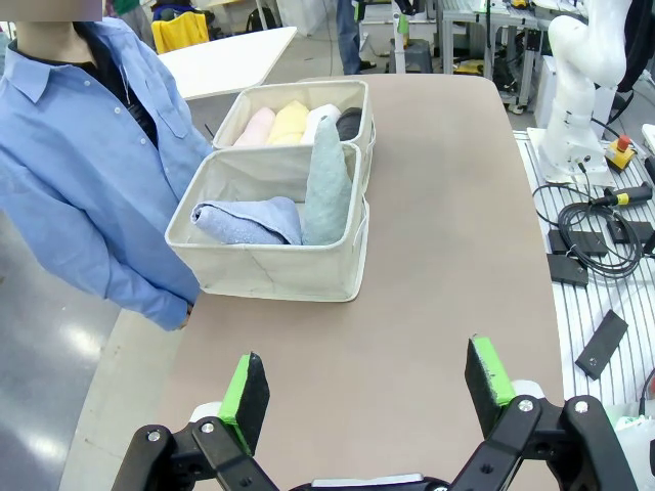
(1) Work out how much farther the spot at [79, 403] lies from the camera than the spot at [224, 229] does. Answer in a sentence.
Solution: Seen from the camera, the spot at [79, 403] lies further off than the spot at [224, 229] by about 92.5 centimetres.
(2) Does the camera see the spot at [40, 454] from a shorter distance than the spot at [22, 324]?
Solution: Yes.
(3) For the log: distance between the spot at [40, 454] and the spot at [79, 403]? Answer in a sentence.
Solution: The 3D distance between the spot at [40, 454] and the spot at [79, 403] comes to 40.8 centimetres.
